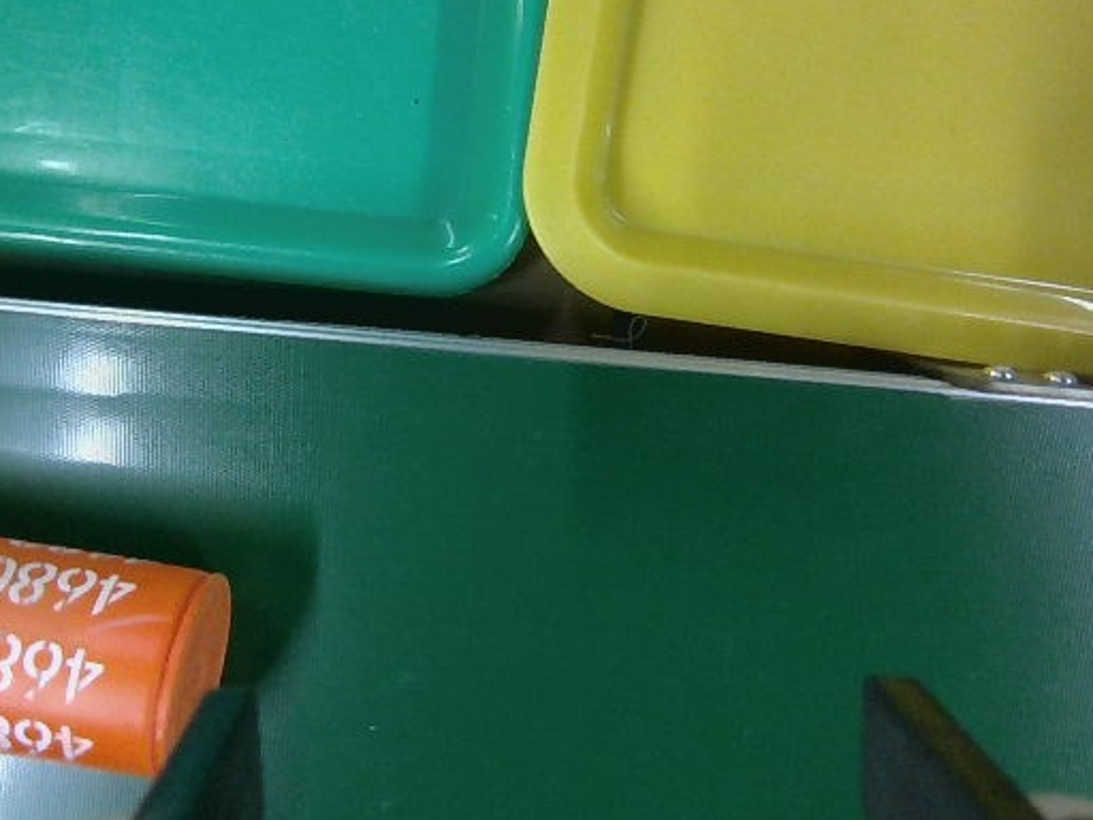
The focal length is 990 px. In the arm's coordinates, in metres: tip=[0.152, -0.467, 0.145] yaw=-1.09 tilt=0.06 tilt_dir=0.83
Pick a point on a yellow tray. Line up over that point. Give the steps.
Yellow tray: at (848, 105)
Going straight down, the gripper lands at: (537, 565)
Gap right in the picture ≈ 0.096 m
Gap up in the picture ≈ 0.118 m
Picture right, in the arm's axes = (cos(yaw), sin(yaw)) = (cos(-1.09), sin(-1.09)) = (0.462, -0.887)
Picture up, in the arm's axes = (-sin(yaw), cos(yaw)) = (0.887, 0.462)
Move = gap right × picture right + gap up × picture up = 0.096 × (0.462, -0.887) + 0.118 × (0.887, 0.462) = (0.149, -0.031) m
Target = tip + move = (0.152, -0.467) + (0.149, -0.031) = (0.301, -0.498) m
Distance to move = √(0.149² + (-0.031)²) = 0.152 m
Lined up before moving (within 0.02 m)? 0.152 ≥ 0.02, so no
